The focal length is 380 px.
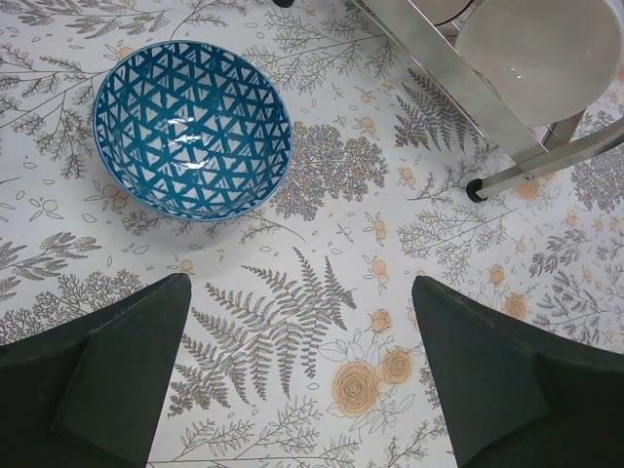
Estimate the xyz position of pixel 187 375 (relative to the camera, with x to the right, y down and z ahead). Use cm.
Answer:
(-7.8, 9.3, 25.6)

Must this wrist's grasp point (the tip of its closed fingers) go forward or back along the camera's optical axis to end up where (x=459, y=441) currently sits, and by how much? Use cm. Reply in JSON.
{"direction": "back", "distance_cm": 4.4}

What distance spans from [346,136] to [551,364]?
0.958ft

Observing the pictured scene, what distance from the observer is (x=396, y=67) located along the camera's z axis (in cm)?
37.3

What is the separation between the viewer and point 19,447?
65 mm

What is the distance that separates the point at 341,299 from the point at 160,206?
0.517 ft

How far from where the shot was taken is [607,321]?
416mm

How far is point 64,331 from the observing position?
0.287 feet

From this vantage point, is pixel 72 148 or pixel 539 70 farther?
pixel 539 70

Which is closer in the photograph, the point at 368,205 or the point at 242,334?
the point at 242,334

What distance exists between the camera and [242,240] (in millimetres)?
287

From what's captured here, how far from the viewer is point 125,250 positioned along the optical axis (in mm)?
257

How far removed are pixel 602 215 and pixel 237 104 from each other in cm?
44.1

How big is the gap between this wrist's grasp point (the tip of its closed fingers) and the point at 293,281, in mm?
147

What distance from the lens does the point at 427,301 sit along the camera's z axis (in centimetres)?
13.4

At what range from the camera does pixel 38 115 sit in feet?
0.83

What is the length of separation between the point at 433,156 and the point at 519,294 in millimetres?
162

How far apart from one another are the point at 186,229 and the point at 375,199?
16.2 cm

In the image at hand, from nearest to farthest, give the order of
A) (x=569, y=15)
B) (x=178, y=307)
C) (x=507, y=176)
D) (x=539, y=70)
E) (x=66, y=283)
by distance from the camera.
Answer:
(x=178, y=307)
(x=66, y=283)
(x=569, y=15)
(x=539, y=70)
(x=507, y=176)

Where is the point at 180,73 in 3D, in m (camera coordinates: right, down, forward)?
(-0.083, -0.110, 0.254)

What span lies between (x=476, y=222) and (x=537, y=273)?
3.57 inches

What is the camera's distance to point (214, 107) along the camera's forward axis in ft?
0.91

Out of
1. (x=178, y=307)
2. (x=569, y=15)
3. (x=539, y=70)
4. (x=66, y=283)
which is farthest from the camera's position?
(x=539, y=70)

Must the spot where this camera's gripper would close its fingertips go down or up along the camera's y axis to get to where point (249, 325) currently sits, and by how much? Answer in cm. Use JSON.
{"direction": "down", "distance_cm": 4.5}

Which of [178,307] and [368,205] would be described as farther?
[368,205]

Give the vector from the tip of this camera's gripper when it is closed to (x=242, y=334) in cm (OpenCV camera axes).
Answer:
(-4.3, 5.2, 12.5)

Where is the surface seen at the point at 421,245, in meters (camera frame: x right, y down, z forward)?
(0.106, 0.007, 0.344)
